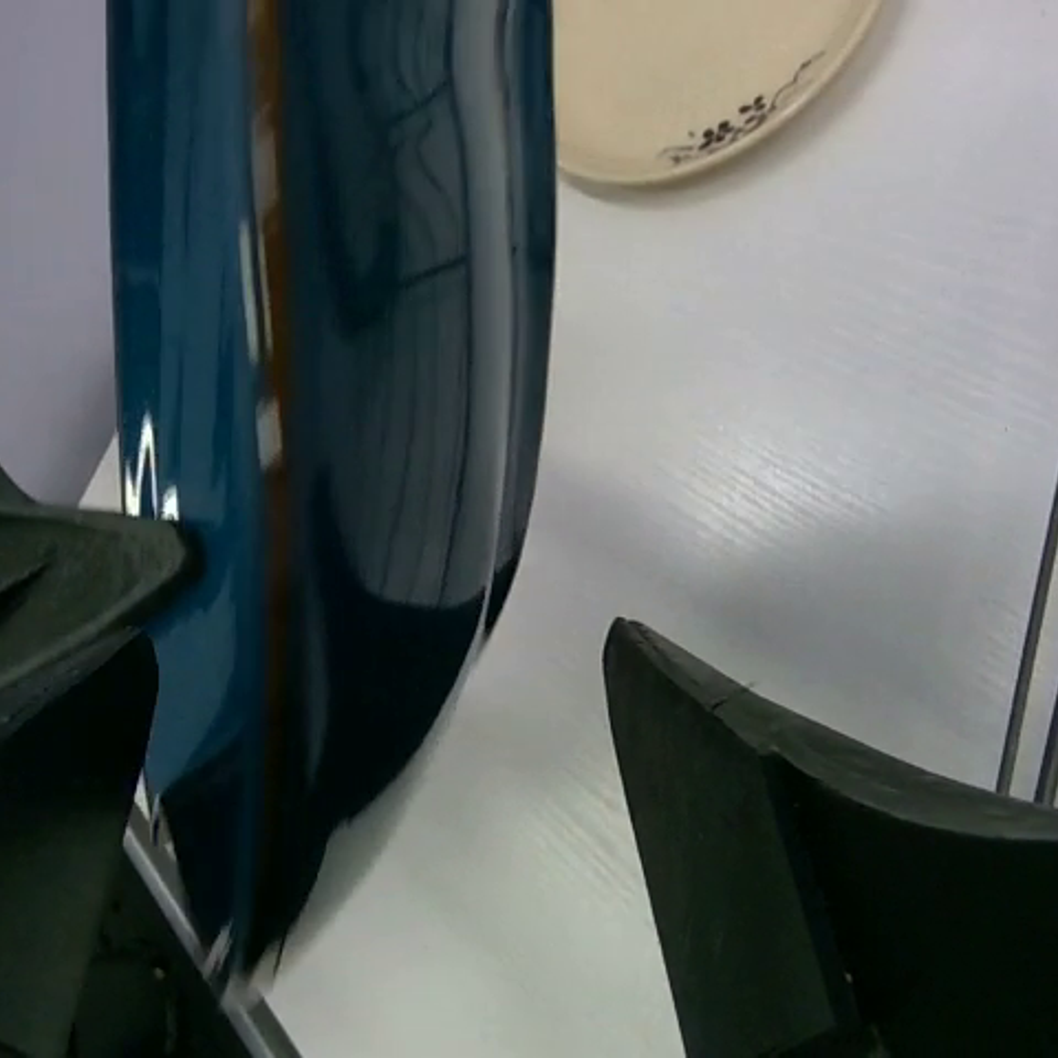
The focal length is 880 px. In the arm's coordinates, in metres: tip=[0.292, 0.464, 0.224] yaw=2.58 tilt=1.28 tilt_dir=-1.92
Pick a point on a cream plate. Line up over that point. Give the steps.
Cream plate: at (673, 87)
Spot straight below the gripper: (727, 738)
Offset right in the picture ≈ 0.019 m (measured in the arm's xy plane; from this camera angle, the point appears left of the landing spot)
Offset up in the picture ≈ 0.254 m
Picture right, in the arm's axes = (cos(yaw), sin(yaw)) = (cos(2.58), sin(2.58)) = (-0.846, 0.533)
Picture up, in the arm's axes = (-sin(yaw), cos(yaw)) = (-0.533, -0.846)
Move = offset right * picture right + offset up * picture up = 0.019 * (-0.846, 0.533) + 0.254 * (-0.533, -0.846) = (-0.151, -0.205) m
Goal = tip + move = (0.292, 0.464) + (-0.151, -0.205) = (0.141, 0.259) m
Distance to move = sqrt((-0.151)^2 + (-0.205)^2) = 0.255 m
Lined up before the move (within 0.02 m)? 0.255 >= 0.02, so no
